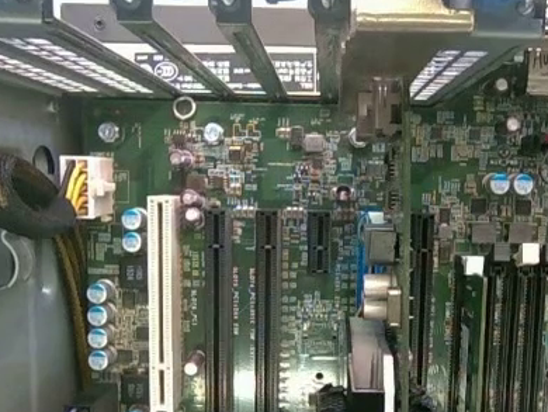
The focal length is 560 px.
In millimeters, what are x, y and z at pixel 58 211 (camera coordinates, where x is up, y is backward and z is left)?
(-2, -189, 69)

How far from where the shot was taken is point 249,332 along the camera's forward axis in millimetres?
229

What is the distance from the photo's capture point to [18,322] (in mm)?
201

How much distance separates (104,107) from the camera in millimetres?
231

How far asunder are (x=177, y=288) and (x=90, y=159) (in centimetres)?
6.0

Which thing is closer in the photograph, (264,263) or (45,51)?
(45,51)

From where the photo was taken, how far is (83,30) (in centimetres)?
13.3

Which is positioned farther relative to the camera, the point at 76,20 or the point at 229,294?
the point at 229,294

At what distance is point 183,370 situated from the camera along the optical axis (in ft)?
0.756

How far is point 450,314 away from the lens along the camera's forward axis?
22.0 cm

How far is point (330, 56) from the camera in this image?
0.152m

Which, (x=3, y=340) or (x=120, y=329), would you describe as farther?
(x=120, y=329)

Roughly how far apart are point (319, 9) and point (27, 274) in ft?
0.462

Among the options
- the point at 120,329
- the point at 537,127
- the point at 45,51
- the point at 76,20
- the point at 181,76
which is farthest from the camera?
the point at 120,329

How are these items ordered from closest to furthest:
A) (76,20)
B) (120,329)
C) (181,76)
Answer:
(76,20) → (181,76) → (120,329)

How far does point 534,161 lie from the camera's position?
0.215 metres

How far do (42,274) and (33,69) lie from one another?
0.081 meters

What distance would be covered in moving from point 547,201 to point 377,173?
2.79 inches

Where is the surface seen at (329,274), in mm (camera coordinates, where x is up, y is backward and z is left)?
(-28, -225, -23)

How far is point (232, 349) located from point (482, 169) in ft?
0.414

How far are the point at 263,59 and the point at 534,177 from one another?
0.127 m

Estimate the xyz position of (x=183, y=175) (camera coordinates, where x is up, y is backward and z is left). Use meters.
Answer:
(0.012, -0.229, 0.036)

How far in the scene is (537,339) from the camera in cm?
21.6
